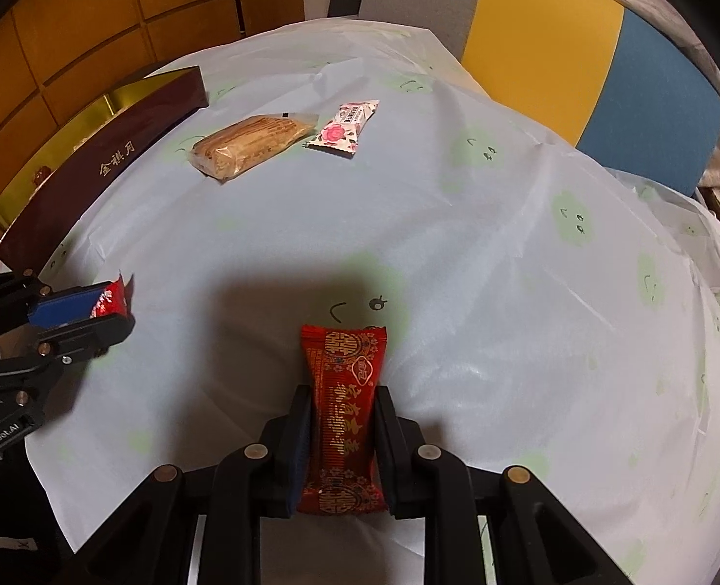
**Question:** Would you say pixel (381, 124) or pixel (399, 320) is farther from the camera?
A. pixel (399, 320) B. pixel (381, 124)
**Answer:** B. pixel (381, 124)

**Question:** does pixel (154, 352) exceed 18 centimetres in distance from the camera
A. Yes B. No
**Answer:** B. No

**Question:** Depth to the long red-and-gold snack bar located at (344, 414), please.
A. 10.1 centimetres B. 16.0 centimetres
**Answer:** A. 10.1 centimetres

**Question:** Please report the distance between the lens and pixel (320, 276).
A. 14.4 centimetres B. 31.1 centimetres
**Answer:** A. 14.4 centimetres

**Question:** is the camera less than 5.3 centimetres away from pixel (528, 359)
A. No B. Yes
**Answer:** A. No

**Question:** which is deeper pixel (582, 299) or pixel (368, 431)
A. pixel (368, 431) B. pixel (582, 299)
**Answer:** B. pixel (582, 299)

